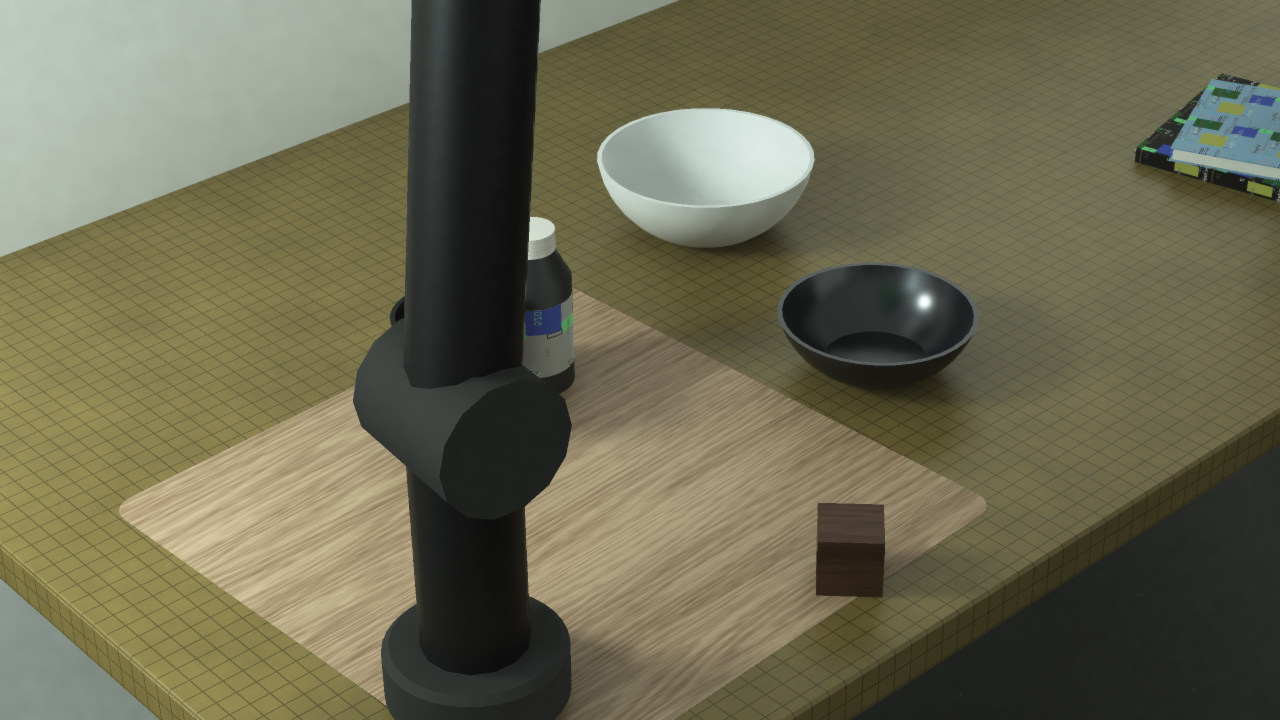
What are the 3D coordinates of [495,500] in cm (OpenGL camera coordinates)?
(-6.8, -6.7, -114.5)

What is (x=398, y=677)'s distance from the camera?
3.983 feet

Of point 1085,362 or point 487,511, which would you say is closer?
point 487,511

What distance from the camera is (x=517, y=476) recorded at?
114.7 cm

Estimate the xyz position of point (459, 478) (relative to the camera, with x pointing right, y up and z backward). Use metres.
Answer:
(-0.084, -0.055, -1.125)

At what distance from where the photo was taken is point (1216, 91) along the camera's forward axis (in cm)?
180.0

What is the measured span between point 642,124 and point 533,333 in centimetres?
28.4

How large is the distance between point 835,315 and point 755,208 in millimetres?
101

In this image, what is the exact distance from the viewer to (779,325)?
61.57 inches

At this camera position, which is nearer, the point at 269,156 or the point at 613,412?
the point at 613,412

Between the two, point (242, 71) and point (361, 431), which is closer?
point (361, 431)

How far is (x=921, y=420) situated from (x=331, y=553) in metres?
0.368

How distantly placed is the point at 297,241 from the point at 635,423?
0.329 meters

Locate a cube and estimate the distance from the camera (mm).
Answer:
(850, 550), 1303 mm

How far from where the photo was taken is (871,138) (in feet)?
5.869

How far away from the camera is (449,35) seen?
3.421 feet

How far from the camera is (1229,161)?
1711mm

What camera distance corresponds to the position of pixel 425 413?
1.125 metres
